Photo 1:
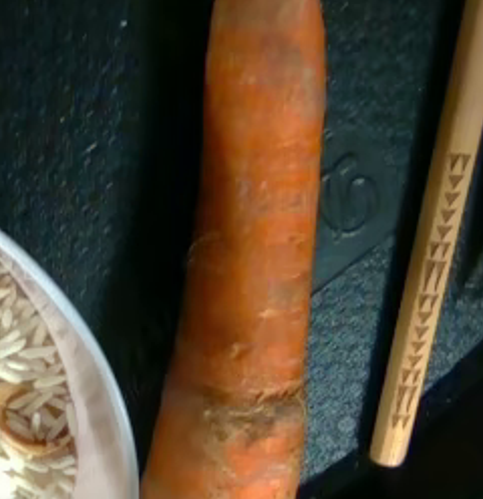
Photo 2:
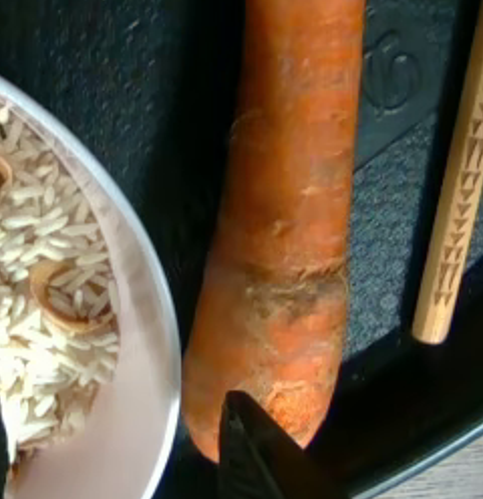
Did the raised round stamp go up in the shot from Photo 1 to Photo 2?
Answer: yes
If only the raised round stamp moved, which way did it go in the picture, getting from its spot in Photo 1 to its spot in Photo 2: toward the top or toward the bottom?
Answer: toward the top
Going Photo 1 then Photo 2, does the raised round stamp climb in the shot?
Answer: yes
